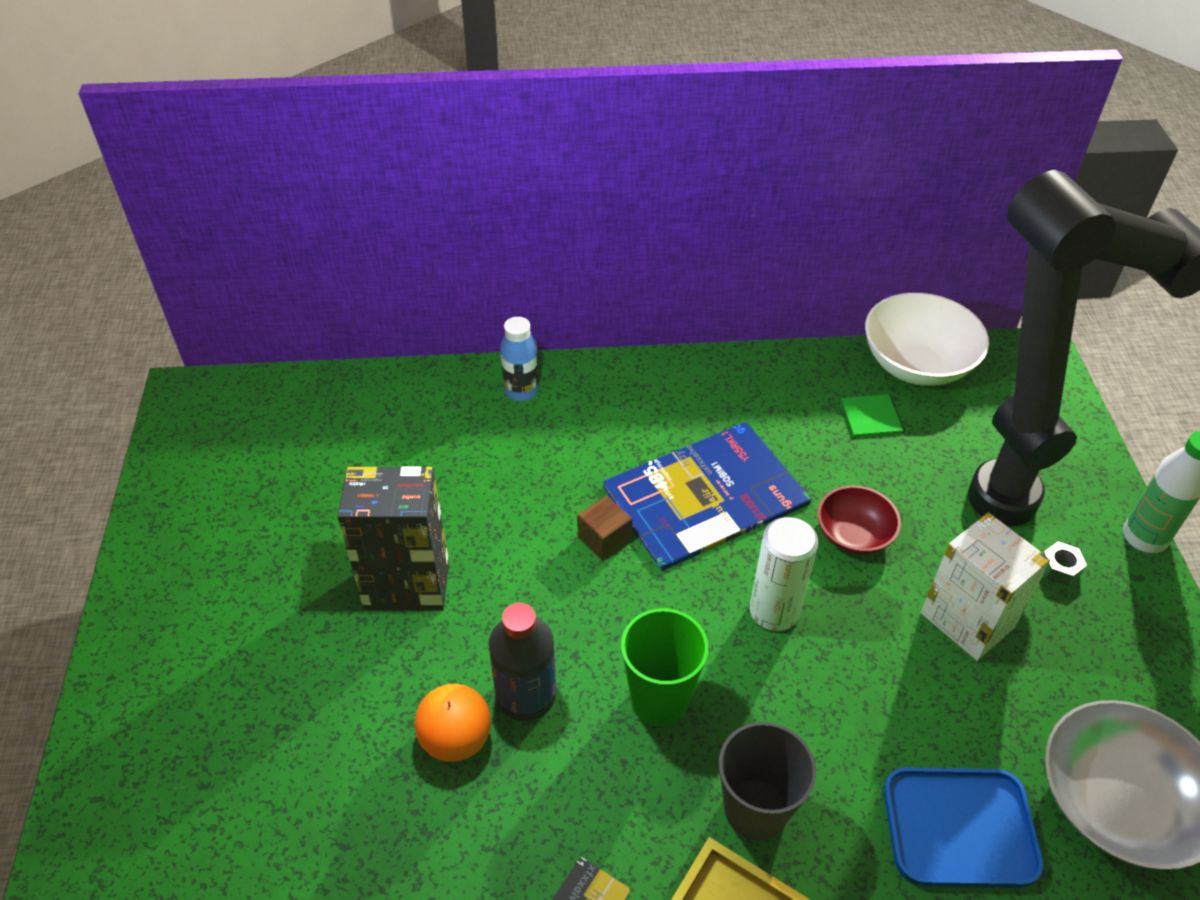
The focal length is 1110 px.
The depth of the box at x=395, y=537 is 1076 millimeters.
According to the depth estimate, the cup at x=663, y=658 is 1101 millimeters from the camera.
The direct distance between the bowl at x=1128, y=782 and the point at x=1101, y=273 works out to 1638 millimeters.
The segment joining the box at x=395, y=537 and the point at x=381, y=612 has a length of 135 millimeters.
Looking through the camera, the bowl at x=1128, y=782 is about 1049 millimeters away.
